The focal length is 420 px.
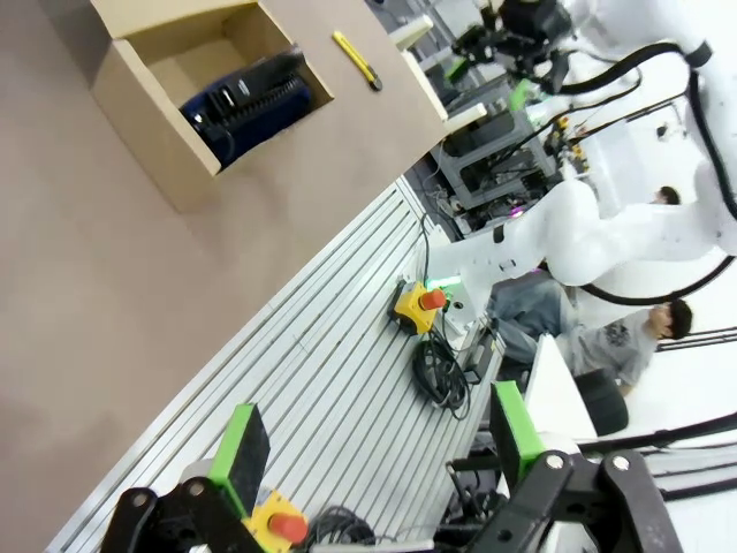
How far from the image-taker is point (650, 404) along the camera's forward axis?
2081 millimetres

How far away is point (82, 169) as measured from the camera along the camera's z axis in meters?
0.335

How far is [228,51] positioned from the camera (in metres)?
0.506

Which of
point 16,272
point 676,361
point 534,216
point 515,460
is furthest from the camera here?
point 676,361

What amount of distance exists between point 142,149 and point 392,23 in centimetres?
288.2

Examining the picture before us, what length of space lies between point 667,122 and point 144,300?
116.59 inches

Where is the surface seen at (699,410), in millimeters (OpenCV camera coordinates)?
(1909, 736, 1789)

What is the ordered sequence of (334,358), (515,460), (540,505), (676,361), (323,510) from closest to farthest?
1. (540,505)
2. (515,460)
3. (323,510)
4. (334,358)
5. (676,361)

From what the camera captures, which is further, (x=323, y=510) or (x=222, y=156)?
(x=323, y=510)

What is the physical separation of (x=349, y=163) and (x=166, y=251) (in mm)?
342

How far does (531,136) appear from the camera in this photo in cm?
208.7

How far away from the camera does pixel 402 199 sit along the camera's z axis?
3.085 feet

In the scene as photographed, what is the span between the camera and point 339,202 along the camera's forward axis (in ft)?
1.963

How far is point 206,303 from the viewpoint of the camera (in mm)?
411

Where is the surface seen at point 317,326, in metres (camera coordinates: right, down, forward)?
(-0.084, 0.072, 0.683)

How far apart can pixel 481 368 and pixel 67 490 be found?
87.8cm

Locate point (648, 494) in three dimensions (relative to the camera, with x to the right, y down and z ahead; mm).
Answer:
(68, 51, 76)

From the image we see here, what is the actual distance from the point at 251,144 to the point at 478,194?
220.0 cm

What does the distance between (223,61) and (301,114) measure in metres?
0.145

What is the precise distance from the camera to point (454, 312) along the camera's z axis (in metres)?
0.914

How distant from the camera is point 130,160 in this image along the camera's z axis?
377mm
